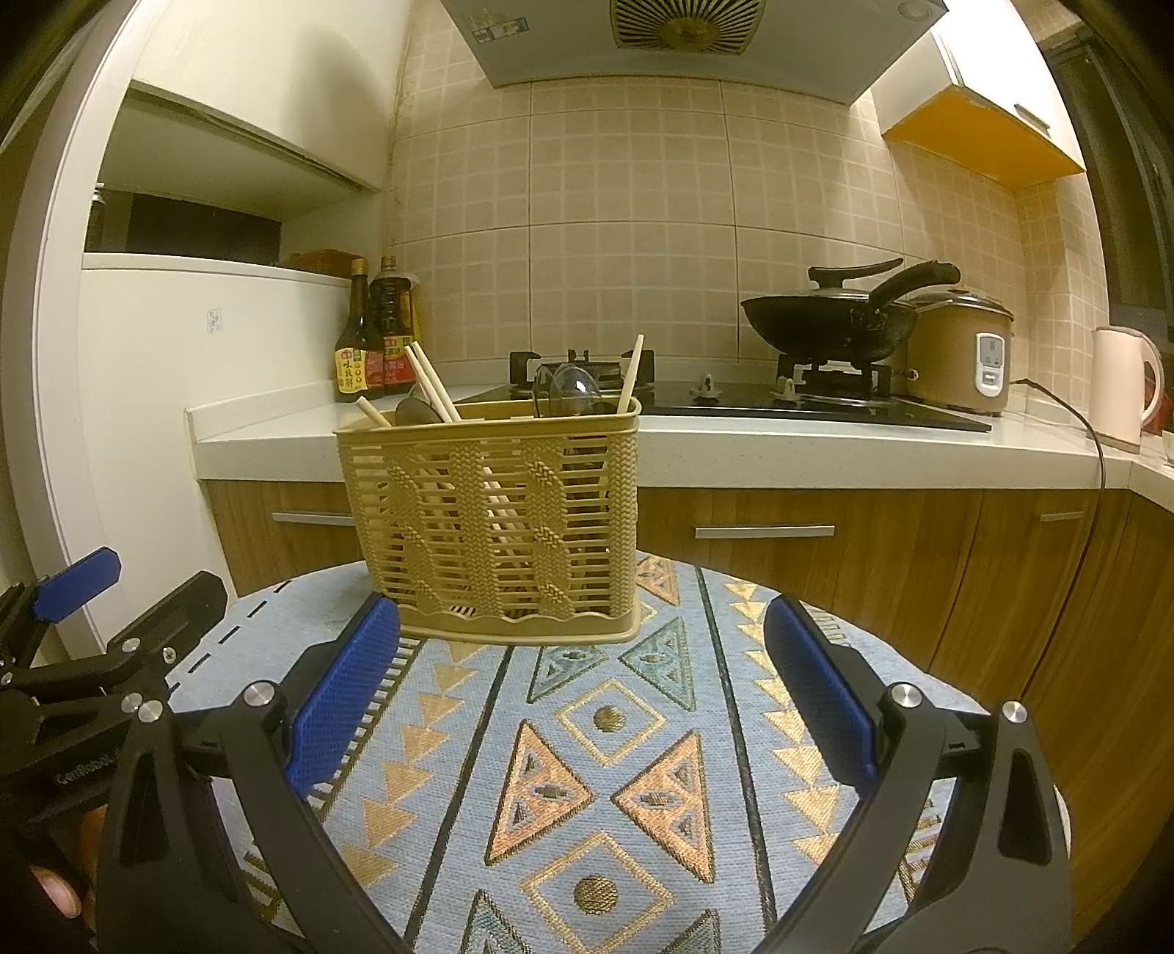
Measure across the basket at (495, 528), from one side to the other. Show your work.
Physical span ≈ 16.4 cm
Edges: (488, 402), (489, 642)
Apparent span = √((489 − 488)² + (642 − 402)²) = 240 px
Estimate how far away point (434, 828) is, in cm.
14.6
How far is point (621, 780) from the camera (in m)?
0.175
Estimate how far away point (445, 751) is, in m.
0.192
